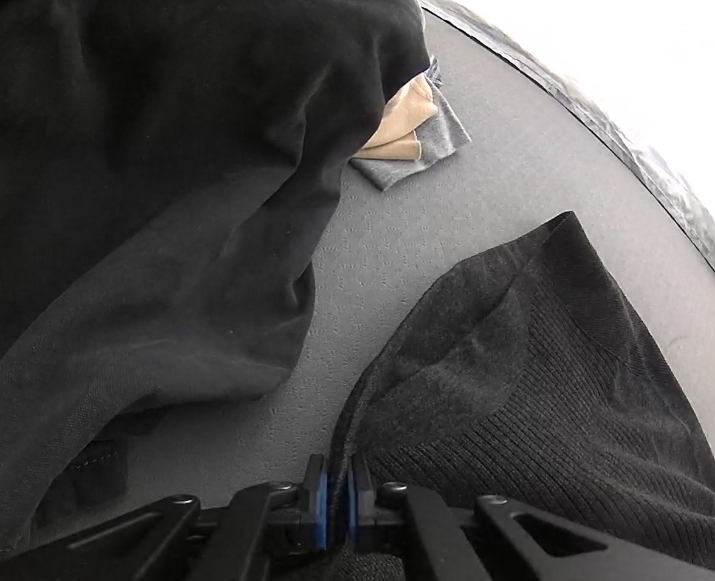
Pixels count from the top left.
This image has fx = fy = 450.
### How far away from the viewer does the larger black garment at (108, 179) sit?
18.2 centimeters

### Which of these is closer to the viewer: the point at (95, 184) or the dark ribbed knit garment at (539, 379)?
the point at (95, 184)

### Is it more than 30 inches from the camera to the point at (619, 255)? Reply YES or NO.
NO

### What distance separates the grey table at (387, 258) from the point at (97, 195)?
15.1 centimeters

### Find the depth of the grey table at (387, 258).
24.7 centimeters

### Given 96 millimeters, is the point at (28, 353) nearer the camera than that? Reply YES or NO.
NO

